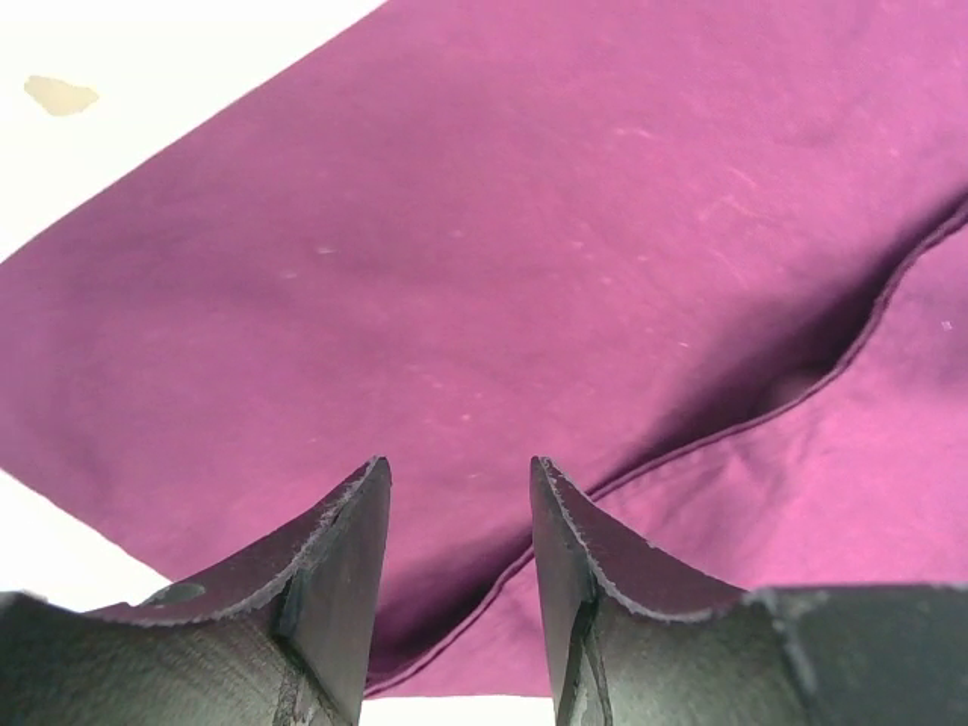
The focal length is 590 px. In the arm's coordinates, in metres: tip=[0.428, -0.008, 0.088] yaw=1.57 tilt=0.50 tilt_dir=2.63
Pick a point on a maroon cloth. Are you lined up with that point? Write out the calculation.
Maroon cloth: at (505, 230)
Where the gripper would land: (416, 359)
Error right in the image ≈ 0.032 m
Error up in the image ≈ 0.044 m
Image right, in the arm's axes = (cos(yaw), sin(yaw)) = (cos(1.57), sin(1.57)) = (0.001, 1.000)
Image up, in the arm's axes = (-sin(yaw), cos(yaw)) = (-1.000, 0.001)
Move = error right × image right + error up × image up = 0.032 × (0.001, 1.000) + 0.044 × (-1.000, 0.001) = (-0.044, 0.032) m
New position = tip + move = (0.428, -0.008) + (-0.044, 0.032) = (0.384, 0.024) m
Distance to move = √((-0.044)² + 0.032²) = 0.054 m
Lined up (within 0.02 m)? 0.054 ≥ 0.02, so no
